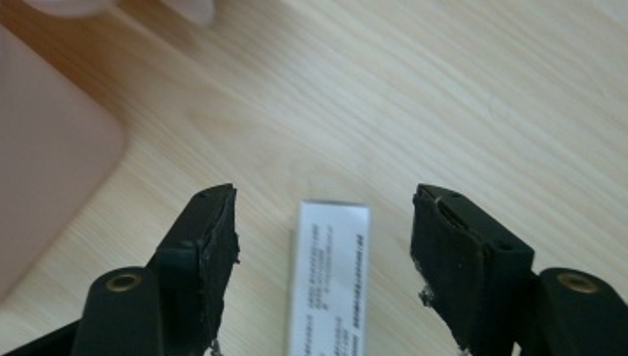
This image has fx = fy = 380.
* **nearer the camera, the carton @ (332, 286) or the surface at (519, 81):** the carton @ (332, 286)
* **foreground pick, the surface at (94, 16) vs the surface at (22, 48):** the surface at (22, 48)
* **the surface at (575, 300) distance from the carton @ (332, 286):** 9.4 centimetres
* **the surface at (207, 41) depth (from camera):** 25.9 centimetres
* **closer: the surface at (37, 27) or the surface at (575, 300):** the surface at (575, 300)
* **the surface at (501, 99) z distance from camera:** 27.1 centimetres
* **the surface at (501, 99) to the surface at (94, 16) dist:** 28.4 centimetres
* **the surface at (519, 81) / the surface at (22, 48) distance:** 28.6 centimetres
